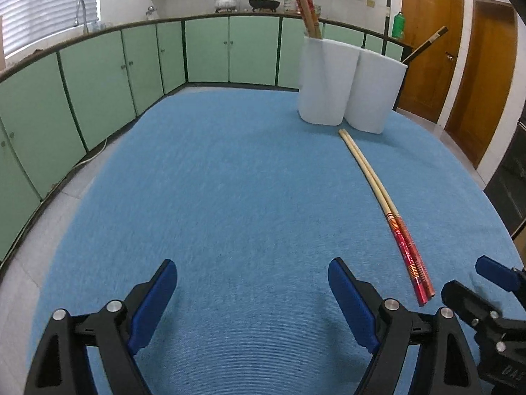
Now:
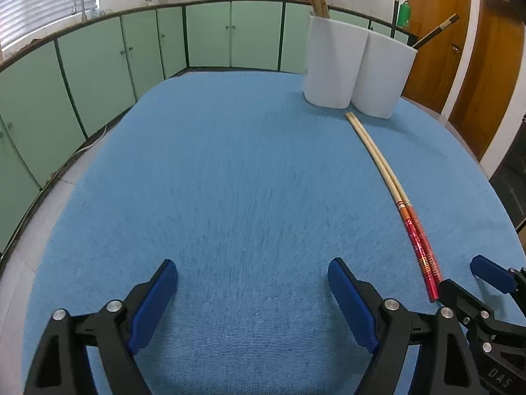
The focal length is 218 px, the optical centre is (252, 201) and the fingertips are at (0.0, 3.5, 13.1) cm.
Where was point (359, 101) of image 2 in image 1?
[352, 117]
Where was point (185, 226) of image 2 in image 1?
[187, 237]
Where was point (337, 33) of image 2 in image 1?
[329, 53]
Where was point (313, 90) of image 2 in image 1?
[307, 108]
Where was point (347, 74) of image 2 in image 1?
[340, 92]
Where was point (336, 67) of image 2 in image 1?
[328, 85]
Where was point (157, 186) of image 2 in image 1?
[160, 200]
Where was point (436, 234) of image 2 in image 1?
[425, 242]
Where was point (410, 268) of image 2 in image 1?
[399, 275]
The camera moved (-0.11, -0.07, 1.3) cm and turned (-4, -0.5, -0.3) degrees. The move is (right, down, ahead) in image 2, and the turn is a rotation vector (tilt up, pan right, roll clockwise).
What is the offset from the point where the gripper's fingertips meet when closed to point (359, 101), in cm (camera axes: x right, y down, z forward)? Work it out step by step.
Match in image 1: (352, 117)
Lens distortion: too large to triangulate
Estimated depth ≈ 25.8 cm
Right of the camera ≈ 15.3 cm
Down from the camera ≈ -14.2 cm
Offset = (right, down, depth) - fingertips = (15.3, -14.2, 25.8) - (0.0, 3.5, 13.1) = (15.3, -17.7, 12.7) cm
Is that point where the fingertips would close? no
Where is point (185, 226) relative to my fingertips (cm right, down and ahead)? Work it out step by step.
Match in image 1: (187, 237)
Lens distortion: small
Without the rotation = (187, 237) rotated by (4, 0.5, 0.3) degrees = (189, 221)
Disparity in y = 221 - 226 = -5 px, too small to triangulate
Estimated depth ≈ 13.9 cm
Right of the camera ≈ -4.4 cm
Down from the camera ≈ 1.7 cm
Offset = (right, down, depth) - fingertips = (-4.4, 1.7, 13.9) - (0.0, 3.5, 13.1) = (-4.4, -1.8, 0.8) cm
Is that point where the fingertips would close? maybe
